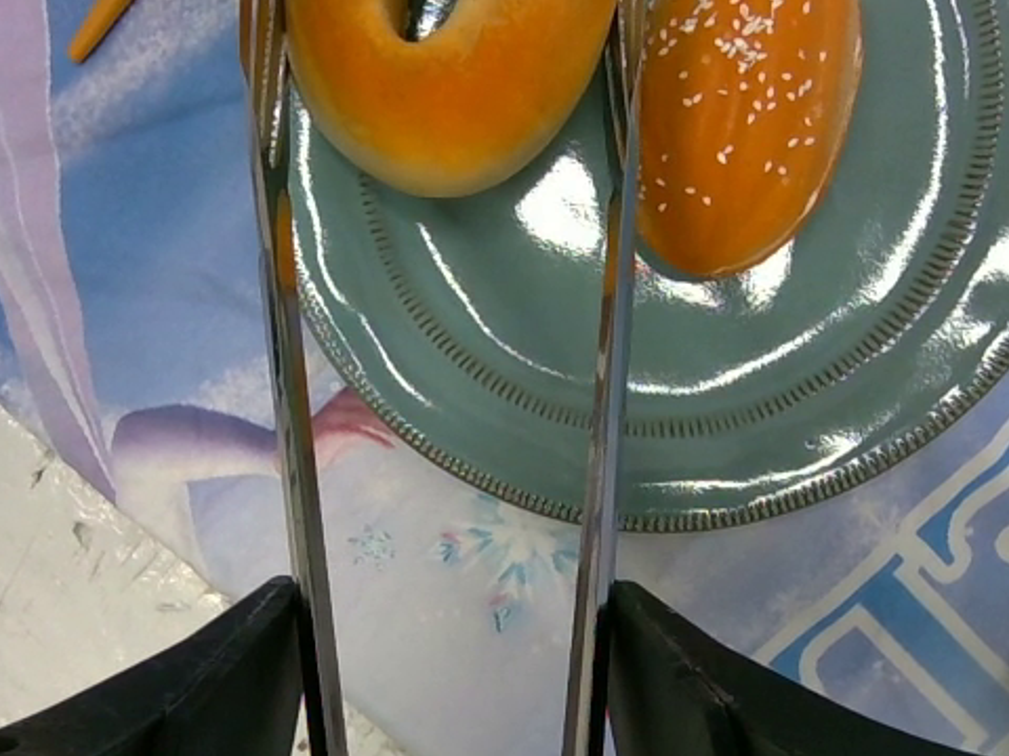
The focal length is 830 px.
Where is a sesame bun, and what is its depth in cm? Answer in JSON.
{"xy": [743, 116], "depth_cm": 18.3}
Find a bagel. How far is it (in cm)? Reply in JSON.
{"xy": [440, 66], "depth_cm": 18.1}
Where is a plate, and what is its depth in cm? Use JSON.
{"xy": [879, 337], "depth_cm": 22.5}
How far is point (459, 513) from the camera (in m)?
0.266
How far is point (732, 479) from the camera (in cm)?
23.9
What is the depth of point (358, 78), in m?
0.183
